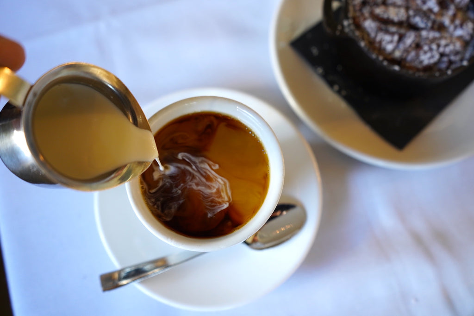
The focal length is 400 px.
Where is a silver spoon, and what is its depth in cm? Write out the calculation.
Pixel: (258, 241)
Edges: (102, 284), (305, 217)
Size in pixels = sqrt((305 - 102)^2 + (284 - 217)^2) = 214 px
Real size ≈ 13.7 cm
Depth = focal length * real size / size in pixels = 400 * 13.7 / 214 = 25.6 cm
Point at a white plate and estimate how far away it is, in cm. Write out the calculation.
Pixel: (234, 261)
Edges: (136, 283), (318, 172)
Size in pixels = sqrt((318 - 136)^2 + (283 - 172)^2) = 213 px
Real size ≈ 13.7 cm
Depth = focal length * real size / size in pixels = 400 * 13.7 / 213 = 25.7 cm
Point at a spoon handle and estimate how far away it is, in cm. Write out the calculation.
Pixel: (144, 270)
Edges: (101, 284), (203, 253)
Size in pixels = sqrt((203 - 101)^2 + (284 - 253)^2) = 107 px
Real size ≈ 6.7 cm
Depth = focal length * real size / size in pixels = 400 * 6.7 / 107 = 25.0 cm
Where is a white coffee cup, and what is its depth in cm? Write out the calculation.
Pixel: (273, 173)
Edges: (181, 247), (245, 106)
Size in pixels = sqrt((245 - 181)^2 + (247 - 106)^2) = 155 px
Real size ≈ 8.9 cm
Depth = focal length * real size / size in pixels = 400 * 8.9 / 155 = 23.0 cm
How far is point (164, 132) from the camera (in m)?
0.245
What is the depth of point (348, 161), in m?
0.293
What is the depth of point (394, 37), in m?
0.273
